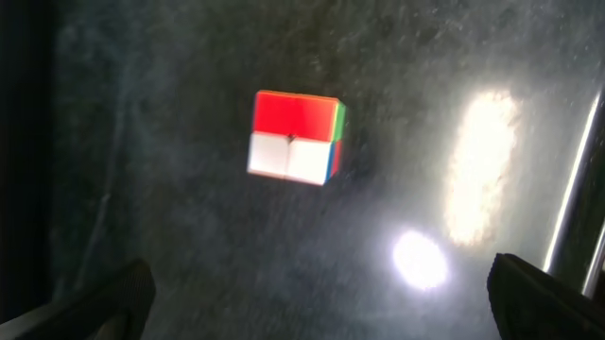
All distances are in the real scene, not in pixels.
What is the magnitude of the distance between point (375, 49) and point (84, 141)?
26.9 cm

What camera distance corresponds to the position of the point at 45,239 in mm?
314

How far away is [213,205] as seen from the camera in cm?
26.5

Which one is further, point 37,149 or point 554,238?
point 37,149

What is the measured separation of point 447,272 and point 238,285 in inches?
6.67

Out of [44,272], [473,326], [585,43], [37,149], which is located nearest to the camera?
[585,43]

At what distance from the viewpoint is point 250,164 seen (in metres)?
0.203

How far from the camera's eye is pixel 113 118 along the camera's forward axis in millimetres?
276

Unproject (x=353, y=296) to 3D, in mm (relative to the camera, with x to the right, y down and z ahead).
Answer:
(41, 98, 245)

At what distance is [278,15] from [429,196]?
0.568ft

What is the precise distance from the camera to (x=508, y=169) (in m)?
0.206

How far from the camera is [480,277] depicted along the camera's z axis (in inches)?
8.66

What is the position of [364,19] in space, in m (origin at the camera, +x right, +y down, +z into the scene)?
(0.045, -0.108, 0.216)

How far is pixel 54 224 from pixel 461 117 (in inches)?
14.99

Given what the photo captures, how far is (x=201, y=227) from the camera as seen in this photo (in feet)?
0.886

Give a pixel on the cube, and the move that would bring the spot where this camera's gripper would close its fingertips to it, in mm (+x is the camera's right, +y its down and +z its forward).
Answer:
(295,137), offset (-4, -52, 92)

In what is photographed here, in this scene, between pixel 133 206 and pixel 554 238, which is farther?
pixel 133 206

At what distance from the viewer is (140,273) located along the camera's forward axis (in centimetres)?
8.2
